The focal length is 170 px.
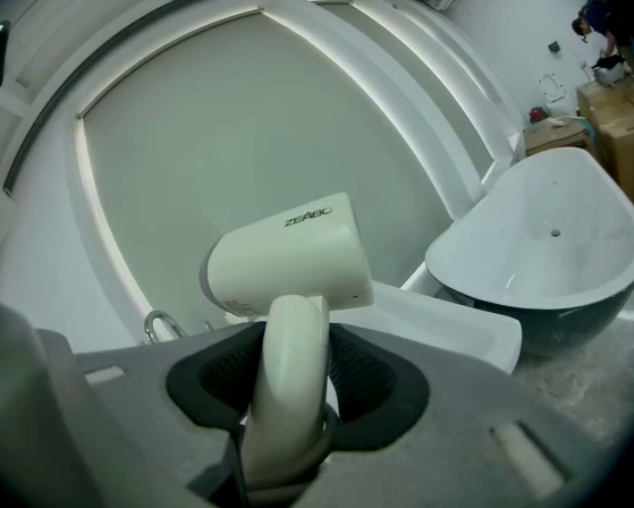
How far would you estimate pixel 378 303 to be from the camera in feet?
1.053

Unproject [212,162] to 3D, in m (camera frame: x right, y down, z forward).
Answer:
(-0.432, -0.379, 0.584)

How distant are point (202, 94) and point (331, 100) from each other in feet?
2.151

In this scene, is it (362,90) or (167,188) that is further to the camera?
(362,90)

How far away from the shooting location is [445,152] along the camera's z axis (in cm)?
64.3

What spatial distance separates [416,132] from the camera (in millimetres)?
679

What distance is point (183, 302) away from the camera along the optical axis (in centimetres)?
59.0

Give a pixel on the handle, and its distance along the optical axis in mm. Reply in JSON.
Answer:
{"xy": [286, 396], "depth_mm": 70}

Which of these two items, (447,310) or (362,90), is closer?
(447,310)

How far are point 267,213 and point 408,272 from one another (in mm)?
697

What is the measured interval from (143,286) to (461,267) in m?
1.170

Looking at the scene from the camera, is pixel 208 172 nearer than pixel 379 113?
Yes

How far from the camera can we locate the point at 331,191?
689 mm

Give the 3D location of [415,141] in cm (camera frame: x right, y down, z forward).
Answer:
(51.7, -56.5, 71.9)

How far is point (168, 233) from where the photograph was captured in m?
0.563

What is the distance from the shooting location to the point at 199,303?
0.605 meters

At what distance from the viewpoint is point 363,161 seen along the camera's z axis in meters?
0.715

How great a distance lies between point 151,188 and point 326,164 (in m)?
0.790
